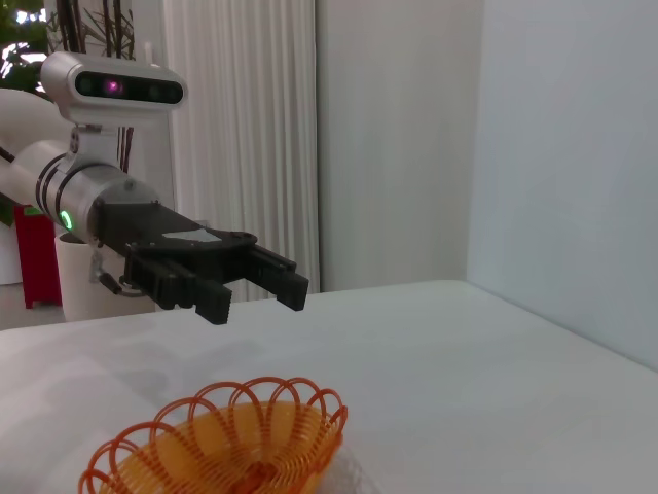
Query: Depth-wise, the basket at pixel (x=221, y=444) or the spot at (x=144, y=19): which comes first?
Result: The basket at pixel (x=221, y=444), I think.
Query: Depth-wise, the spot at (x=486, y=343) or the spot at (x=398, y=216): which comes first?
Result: The spot at (x=486, y=343), I think.
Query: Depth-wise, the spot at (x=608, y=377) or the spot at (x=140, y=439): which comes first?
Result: The spot at (x=140, y=439), I think.
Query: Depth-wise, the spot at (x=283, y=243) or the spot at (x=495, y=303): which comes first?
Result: The spot at (x=495, y=303), I think.
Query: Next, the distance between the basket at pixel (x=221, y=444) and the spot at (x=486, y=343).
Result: Roughly 0.34 metres in a straight line.
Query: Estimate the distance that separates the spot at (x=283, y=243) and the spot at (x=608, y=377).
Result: Roughly 1.23 metres in a straight line.
